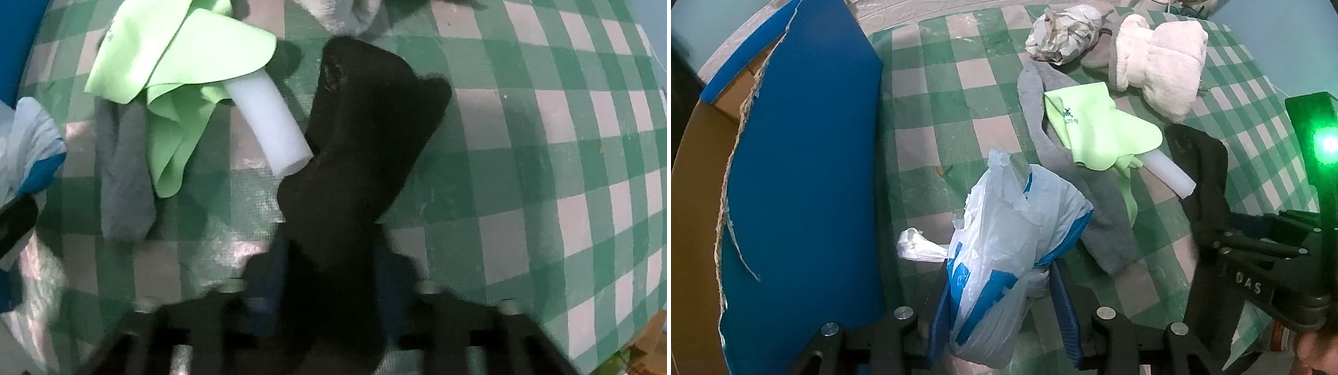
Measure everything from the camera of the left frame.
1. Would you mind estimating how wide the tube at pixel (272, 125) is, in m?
Roughly 0.019 m.
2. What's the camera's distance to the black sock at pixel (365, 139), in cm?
It's roughly 10.7 cm from the lens.
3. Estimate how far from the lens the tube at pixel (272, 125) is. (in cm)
12.1 cm or so.
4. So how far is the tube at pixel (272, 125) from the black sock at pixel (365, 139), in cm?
Best guess: 4.1 cm.
